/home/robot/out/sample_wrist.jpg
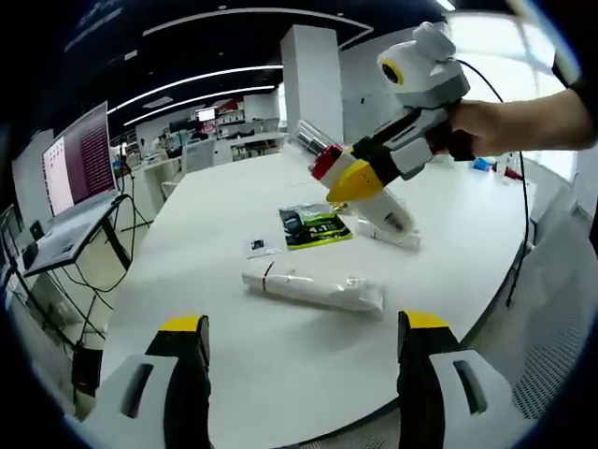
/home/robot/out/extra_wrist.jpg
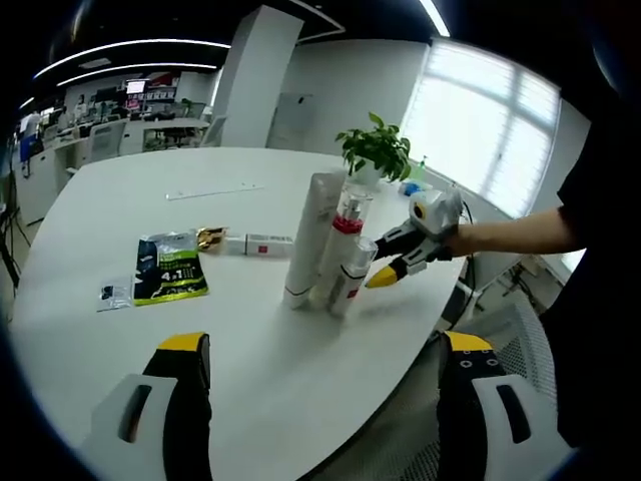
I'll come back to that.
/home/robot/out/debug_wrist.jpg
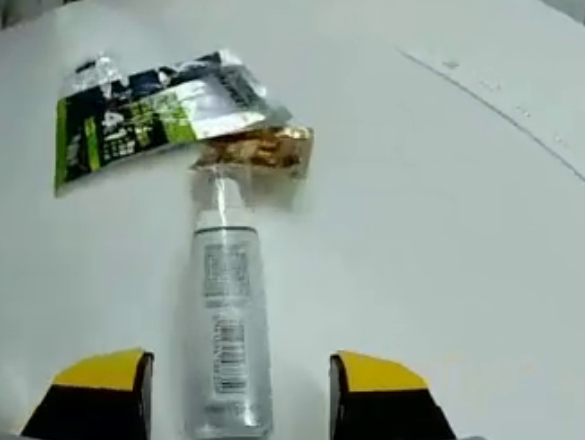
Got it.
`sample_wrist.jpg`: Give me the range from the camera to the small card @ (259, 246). 34.8 cm.
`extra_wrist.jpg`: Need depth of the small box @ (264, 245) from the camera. 35.0 cm.
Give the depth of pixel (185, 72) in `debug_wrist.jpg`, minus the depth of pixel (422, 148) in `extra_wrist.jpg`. -184.2 cm.
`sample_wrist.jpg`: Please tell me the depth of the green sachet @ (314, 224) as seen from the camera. 39.1 cm.
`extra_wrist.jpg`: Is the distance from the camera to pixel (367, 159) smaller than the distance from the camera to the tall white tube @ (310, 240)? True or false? False.
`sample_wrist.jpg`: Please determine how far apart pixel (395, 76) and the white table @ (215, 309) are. 33.7 cm.
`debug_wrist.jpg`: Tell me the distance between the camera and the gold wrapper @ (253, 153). 21.3 cm.
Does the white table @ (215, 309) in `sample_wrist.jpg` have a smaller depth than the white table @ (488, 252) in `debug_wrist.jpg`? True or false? False.
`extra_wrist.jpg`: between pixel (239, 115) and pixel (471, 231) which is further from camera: Pixel (239, 115).
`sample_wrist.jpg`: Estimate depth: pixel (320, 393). 13.6 cm.
